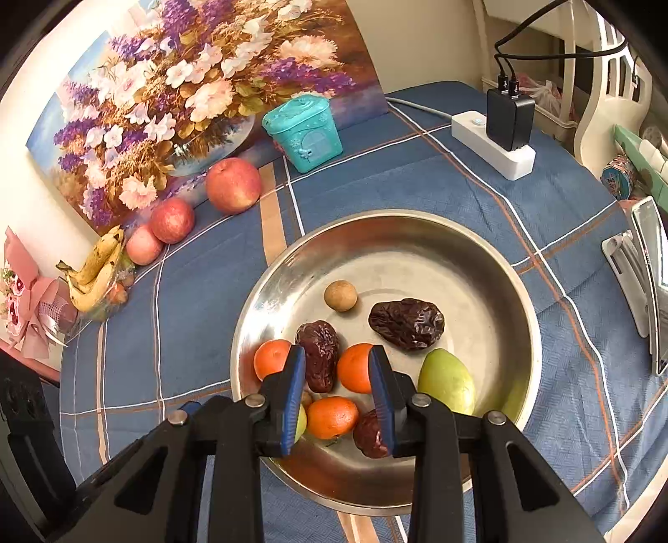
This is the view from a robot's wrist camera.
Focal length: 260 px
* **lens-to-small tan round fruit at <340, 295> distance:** 8.1 in
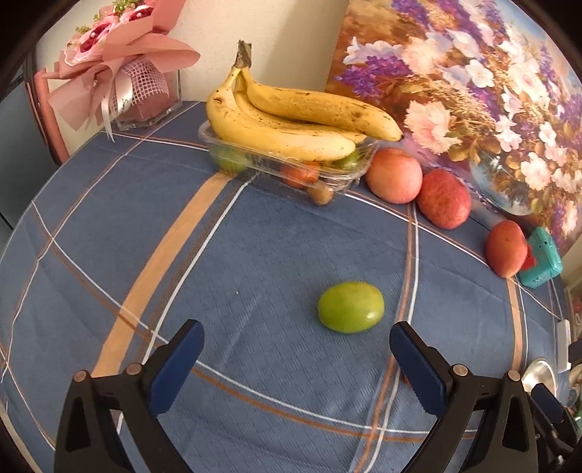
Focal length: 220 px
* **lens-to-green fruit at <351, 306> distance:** 6.0 in
